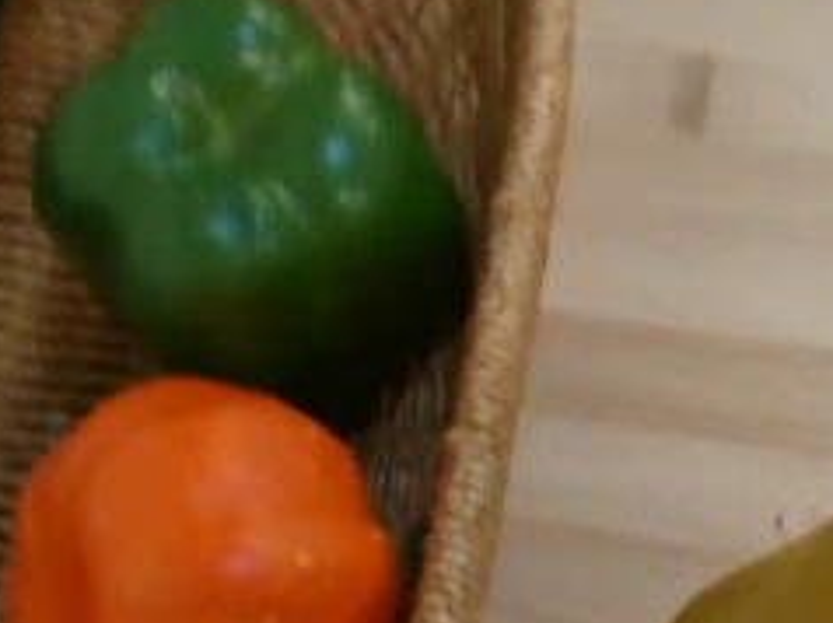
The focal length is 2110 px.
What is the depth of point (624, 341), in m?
0.432
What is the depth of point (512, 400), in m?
0.346
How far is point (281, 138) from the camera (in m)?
0.361
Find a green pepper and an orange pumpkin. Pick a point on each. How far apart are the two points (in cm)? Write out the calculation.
Green pepper: pixel (236, 180), depth ≈ 35.9 cm
Orange pumpkin: pixel (208, 579), depth ≈ 32.8 cm
Gap across the image ≈ 6.7 cm
Depth gap = 35.9 - 32.8 = 3.1 cm
Total distance = √(gap across the image² + depth gap²) = √(6.7² + 3.1²) = 7.4 cm
